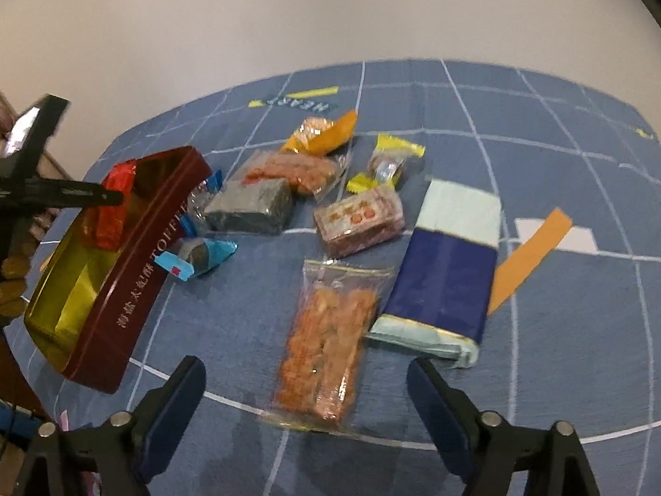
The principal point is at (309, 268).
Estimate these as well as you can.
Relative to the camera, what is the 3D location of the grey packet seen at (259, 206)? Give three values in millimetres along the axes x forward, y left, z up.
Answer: (199, 32, 51)
